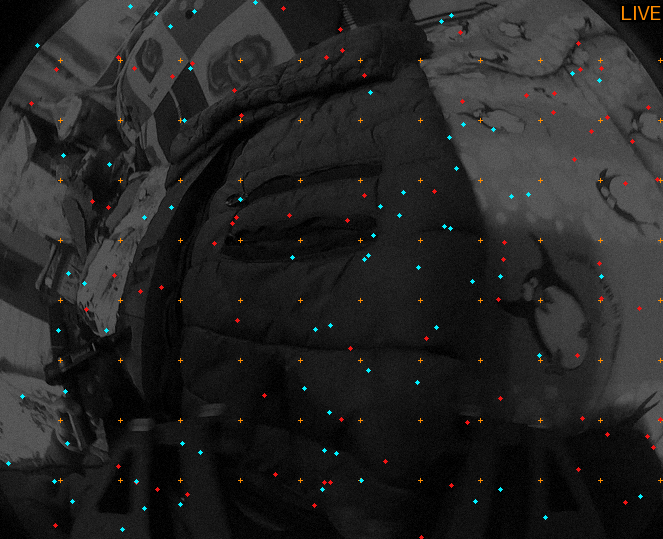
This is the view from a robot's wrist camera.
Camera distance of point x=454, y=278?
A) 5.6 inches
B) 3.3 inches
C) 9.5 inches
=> B
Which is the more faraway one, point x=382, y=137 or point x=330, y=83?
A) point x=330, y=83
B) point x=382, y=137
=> A
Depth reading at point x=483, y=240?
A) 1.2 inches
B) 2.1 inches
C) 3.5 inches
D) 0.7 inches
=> C
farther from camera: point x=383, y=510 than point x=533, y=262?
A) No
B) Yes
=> A
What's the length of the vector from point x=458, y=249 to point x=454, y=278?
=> 0.5 inches
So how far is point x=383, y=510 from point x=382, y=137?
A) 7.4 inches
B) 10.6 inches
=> A
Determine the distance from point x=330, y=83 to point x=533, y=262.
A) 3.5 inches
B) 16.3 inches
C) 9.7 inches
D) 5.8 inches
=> C
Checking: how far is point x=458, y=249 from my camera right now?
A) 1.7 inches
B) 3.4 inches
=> B
